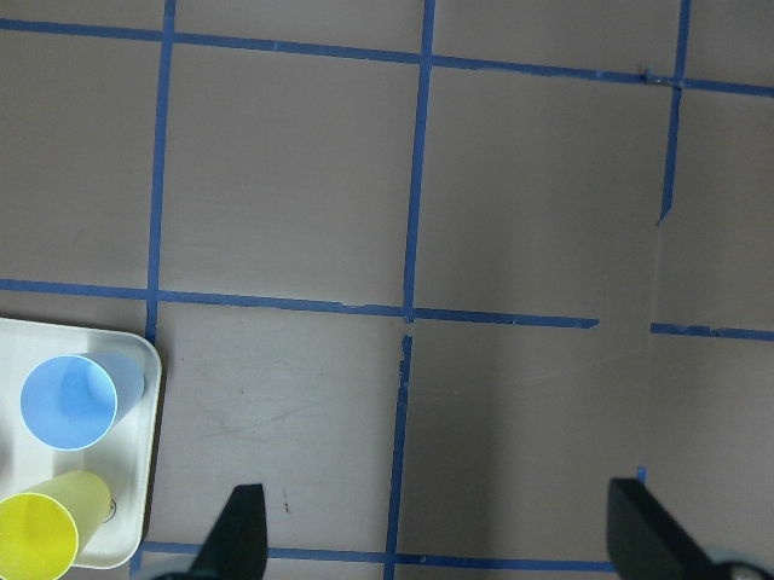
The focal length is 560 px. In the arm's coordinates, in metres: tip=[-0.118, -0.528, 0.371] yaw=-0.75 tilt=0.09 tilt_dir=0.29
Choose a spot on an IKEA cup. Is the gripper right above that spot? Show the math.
IKEA cup: at (76, 395)
Spot straight below the gripper: (386, 340)
Gap right in the picture ≈ -0.262 m
Gap up in the picture ≈ -0.035 m
Picture right, in the arm's axes = (cos(yaw), sin(yaw)) = (cos(-0.75), sin(-0.75)) = (0.732, -0.682)
Picture up, in the arm's axes = (-sin(yaw), cos(yaw)) = (0.682, 0.732)
Move = gap right × picture right + gap up × picture up = -0.262 × (0.732, -0.682) + (-0.035) × (0.682, 0.732) = (-0.216, 0.153) m
New position = tip + move = (-0.118, -0.528) + (-0.216, 0.153) = (-0.334, -0.375) m
Distance to move = √((-0.216)² + 0.153²) = 0.265 m
Lined up (within 0.02 m)? 0.265 ≥ 0.02, so no
